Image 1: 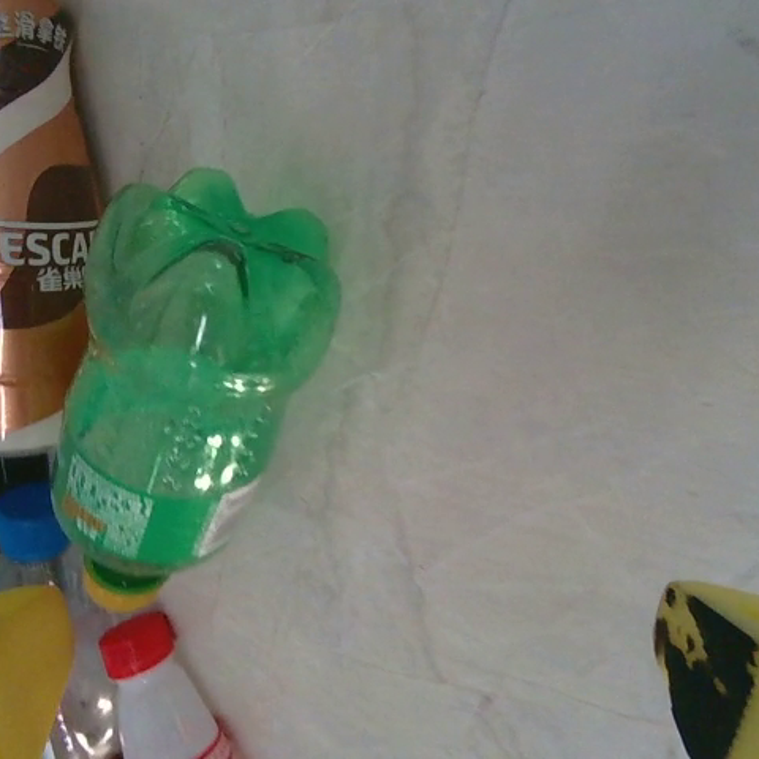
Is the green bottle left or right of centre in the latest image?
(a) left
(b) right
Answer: a
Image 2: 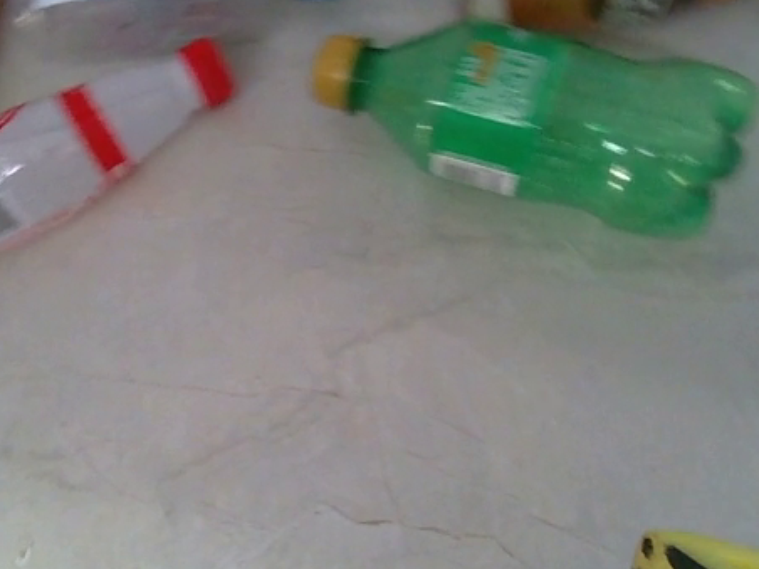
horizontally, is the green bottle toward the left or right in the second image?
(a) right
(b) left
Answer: a
